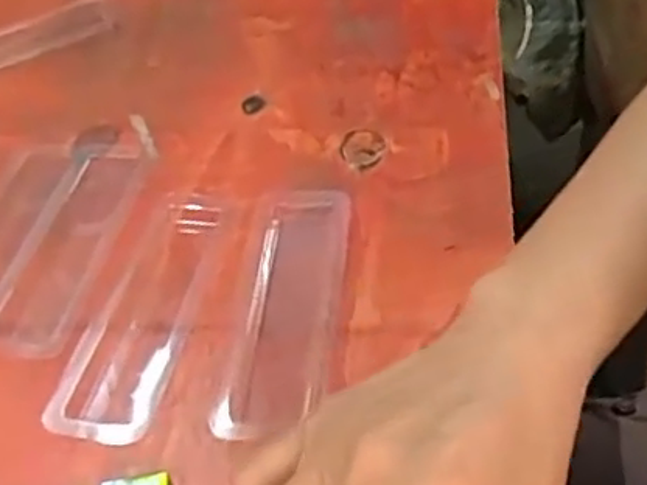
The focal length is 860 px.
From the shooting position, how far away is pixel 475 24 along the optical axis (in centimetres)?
52.5

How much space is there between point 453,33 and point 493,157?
0.378 feet

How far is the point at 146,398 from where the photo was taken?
0.367 m

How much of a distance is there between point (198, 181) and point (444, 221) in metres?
0.132

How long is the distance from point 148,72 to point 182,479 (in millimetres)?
278

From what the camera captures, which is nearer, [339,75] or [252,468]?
[252,468]

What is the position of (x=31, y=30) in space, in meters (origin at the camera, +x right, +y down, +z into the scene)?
(-0.188, -0.137, 0.563)

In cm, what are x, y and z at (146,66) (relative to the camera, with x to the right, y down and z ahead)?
(-10.8, -10.8, 53.5)

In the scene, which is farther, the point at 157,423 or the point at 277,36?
the point at 277,36

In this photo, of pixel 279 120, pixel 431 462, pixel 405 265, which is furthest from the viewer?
pixel 279 120

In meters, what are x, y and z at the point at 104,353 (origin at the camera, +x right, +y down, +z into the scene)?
(-0.097, 0.049, 0.386)

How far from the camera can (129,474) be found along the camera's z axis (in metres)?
0.342

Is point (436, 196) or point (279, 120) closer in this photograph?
point (436, 196)

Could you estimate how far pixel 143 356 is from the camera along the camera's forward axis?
0.384 m

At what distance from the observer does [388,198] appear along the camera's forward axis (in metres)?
0.431

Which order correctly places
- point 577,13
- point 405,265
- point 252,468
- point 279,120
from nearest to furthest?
point 252,468 < point 405,265 < point 279,120 < point 577,13

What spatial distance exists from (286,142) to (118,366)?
0.522 ft

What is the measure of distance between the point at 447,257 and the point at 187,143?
0.164 m

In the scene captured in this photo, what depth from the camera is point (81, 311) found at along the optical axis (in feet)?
1.319

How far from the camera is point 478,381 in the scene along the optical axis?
26.7cm

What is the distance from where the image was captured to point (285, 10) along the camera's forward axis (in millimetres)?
564

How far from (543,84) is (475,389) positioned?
765mm

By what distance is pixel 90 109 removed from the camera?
507mm
